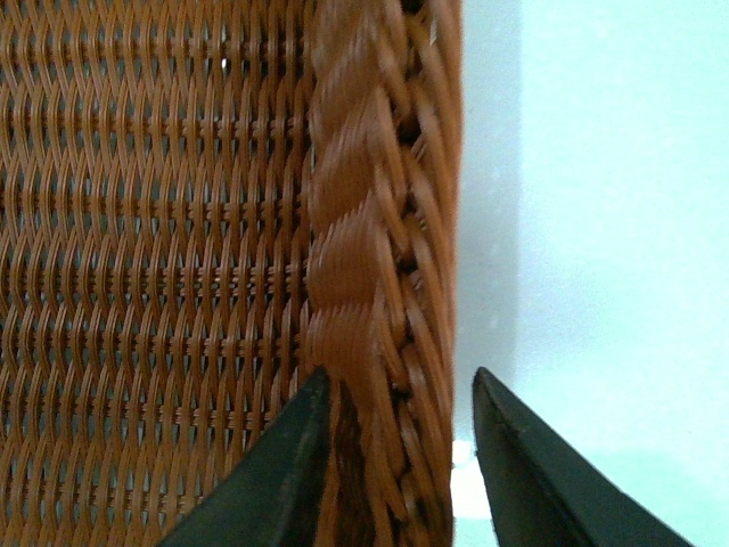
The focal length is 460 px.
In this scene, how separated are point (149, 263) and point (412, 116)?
0.10 m

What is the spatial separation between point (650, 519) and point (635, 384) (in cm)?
8.7

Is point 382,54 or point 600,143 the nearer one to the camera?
point 382,54

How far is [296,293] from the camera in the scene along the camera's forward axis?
13.6cm

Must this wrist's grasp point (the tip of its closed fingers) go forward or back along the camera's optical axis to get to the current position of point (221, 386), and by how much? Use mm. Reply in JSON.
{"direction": "forward", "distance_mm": 37}

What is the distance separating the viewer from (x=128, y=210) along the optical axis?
138 millimetres

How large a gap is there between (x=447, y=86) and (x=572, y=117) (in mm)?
83

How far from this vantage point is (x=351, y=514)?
93 millimetres

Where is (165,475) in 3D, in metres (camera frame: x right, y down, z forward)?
(-0.061, 0.060, 0.138)

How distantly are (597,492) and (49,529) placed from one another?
0.16 metres

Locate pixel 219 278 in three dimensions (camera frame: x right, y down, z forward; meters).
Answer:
(-0.044, 0.000, 0.137)

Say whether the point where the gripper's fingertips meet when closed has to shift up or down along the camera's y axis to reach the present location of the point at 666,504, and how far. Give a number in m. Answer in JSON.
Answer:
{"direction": "down", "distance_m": 0.045}

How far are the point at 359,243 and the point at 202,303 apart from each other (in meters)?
0.07

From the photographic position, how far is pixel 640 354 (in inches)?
5.36

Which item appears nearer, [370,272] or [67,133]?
[370,272]

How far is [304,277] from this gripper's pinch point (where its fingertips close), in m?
0.05

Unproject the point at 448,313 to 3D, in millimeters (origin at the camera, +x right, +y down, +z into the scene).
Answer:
(14, 6, 75)

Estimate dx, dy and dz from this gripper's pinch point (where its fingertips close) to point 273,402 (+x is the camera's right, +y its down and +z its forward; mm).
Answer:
(-35, 15, 36)

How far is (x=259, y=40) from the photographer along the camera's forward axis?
13.8 centimetres

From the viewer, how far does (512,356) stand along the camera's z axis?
13.6cm

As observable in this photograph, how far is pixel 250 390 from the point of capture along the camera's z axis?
0.450 feet

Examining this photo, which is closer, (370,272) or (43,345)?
(370,272)

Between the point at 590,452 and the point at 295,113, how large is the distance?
0.14 meters

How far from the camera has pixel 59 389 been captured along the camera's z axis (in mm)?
140

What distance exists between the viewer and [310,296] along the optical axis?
0.437ft
